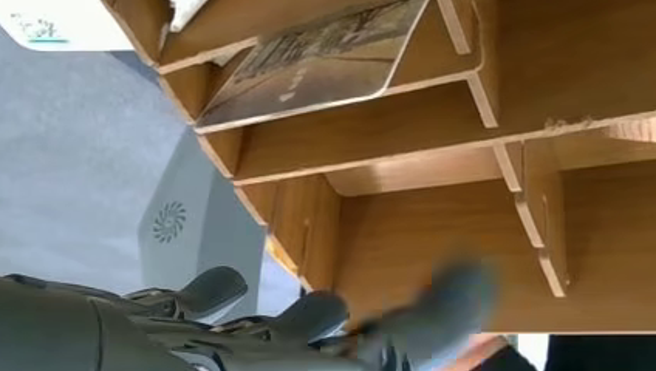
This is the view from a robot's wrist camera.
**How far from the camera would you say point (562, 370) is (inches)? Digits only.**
30.9

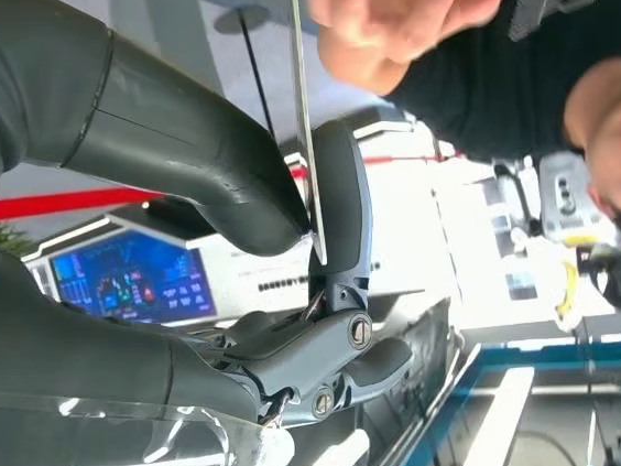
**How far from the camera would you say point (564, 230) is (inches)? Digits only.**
71.6

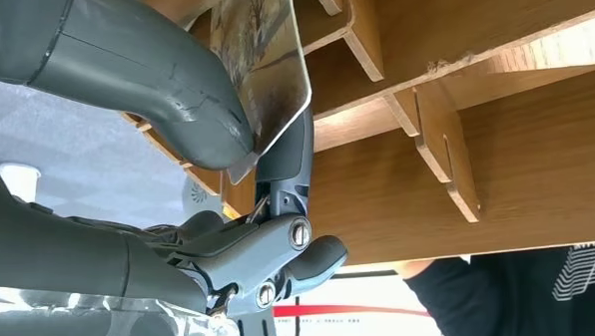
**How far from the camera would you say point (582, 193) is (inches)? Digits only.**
7.4

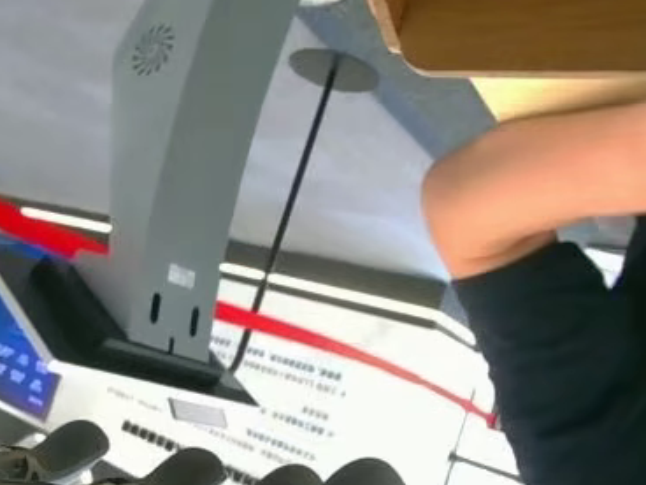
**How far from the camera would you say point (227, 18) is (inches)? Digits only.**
51.5

